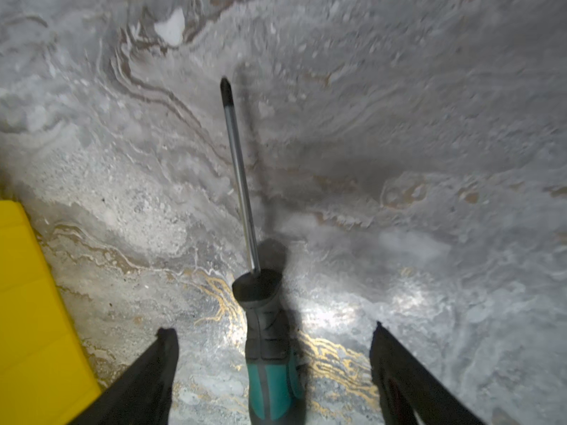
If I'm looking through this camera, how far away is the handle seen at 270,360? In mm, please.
124mm
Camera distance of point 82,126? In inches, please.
6.5in
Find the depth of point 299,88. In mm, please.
128mm
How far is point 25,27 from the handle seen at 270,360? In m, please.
0.272m
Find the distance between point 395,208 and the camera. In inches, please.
4.9in
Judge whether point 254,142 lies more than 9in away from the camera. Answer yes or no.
no
